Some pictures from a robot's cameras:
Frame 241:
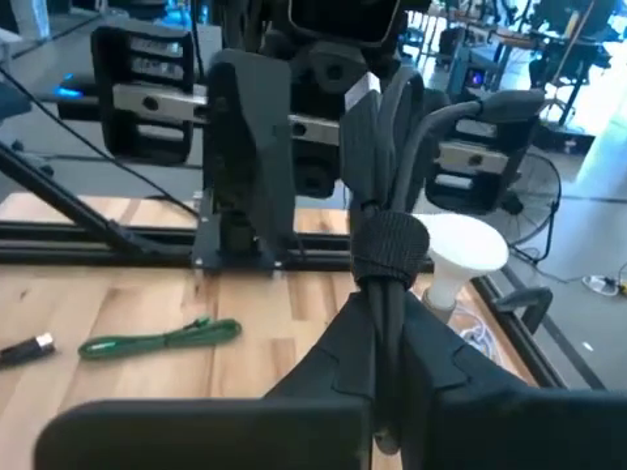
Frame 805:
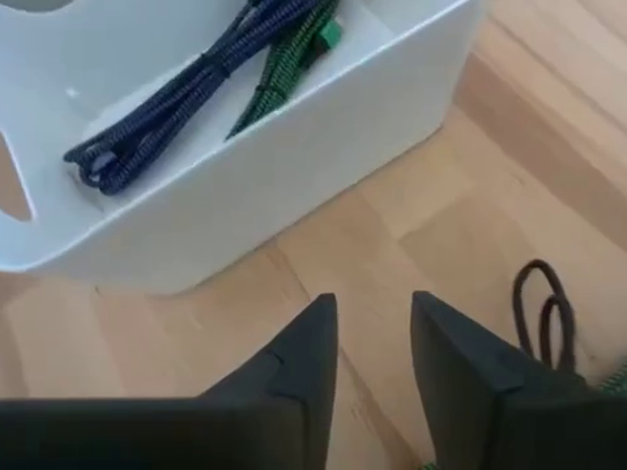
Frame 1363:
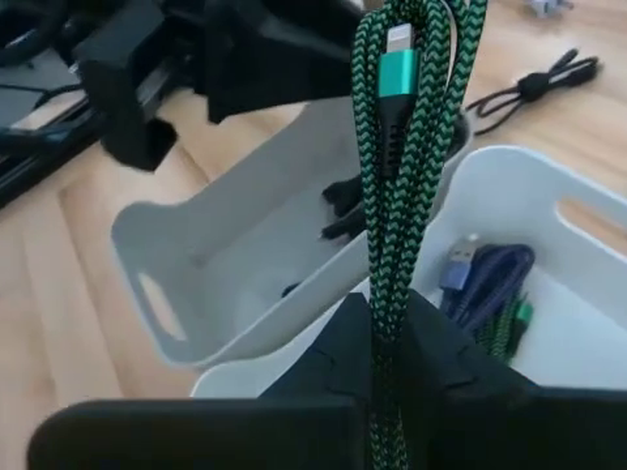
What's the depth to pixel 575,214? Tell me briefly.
Around 25.0 cm.
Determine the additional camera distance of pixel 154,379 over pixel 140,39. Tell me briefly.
15.1 cm, approximately.
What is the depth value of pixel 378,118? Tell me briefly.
I'd say 9.2 cm.
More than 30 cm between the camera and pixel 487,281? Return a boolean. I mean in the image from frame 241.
true
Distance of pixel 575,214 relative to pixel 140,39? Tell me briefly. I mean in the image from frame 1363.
I'd say 24.8 cm.
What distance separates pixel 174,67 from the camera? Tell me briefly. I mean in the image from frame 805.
Depth: 24.3 cm.
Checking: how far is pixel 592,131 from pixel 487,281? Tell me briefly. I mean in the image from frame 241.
Straight line: 456.2 cm.
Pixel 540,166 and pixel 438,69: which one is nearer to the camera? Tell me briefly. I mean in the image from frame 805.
Pixel 438,69 is closer.
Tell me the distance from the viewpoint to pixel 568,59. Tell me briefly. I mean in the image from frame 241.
About 409.2 cm from the camera.
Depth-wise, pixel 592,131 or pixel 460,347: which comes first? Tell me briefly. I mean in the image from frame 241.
The closer one is pixel 460,347.
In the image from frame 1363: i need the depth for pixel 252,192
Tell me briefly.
Close to 31.4 cm.
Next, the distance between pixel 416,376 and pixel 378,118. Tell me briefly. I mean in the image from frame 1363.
It's about 5.4 cm.
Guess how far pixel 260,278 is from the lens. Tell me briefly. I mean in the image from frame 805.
Approximately 19.6 cm.
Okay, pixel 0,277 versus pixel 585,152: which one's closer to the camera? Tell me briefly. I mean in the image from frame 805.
pixel 585,152
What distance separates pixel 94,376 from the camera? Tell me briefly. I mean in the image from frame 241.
44.0 cm or so.
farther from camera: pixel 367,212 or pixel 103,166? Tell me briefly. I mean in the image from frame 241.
It's pixel 103,166.
